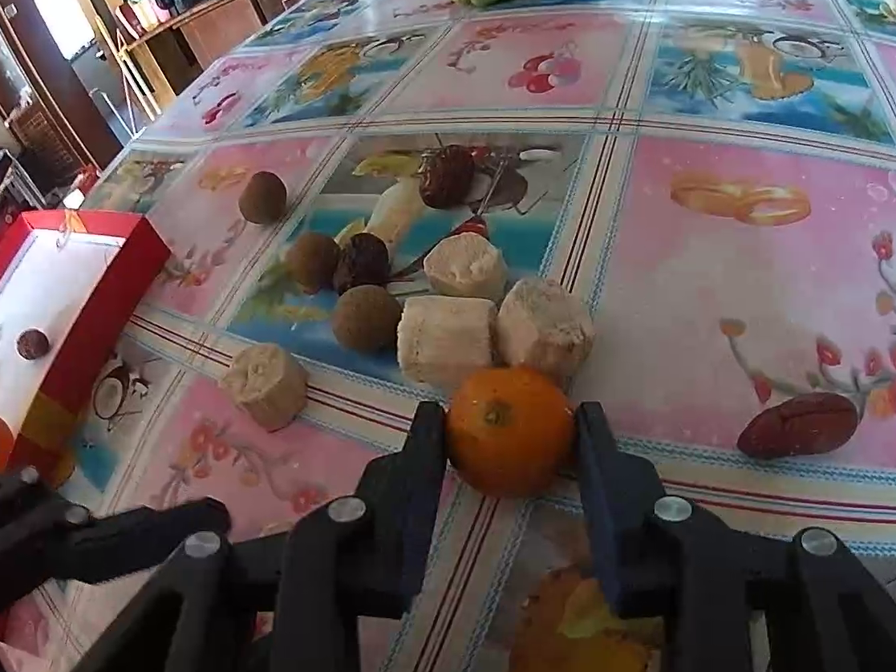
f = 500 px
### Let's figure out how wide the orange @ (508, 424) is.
Approx. 0.029 m.

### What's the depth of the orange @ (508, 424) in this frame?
Approx. 0.104 m.

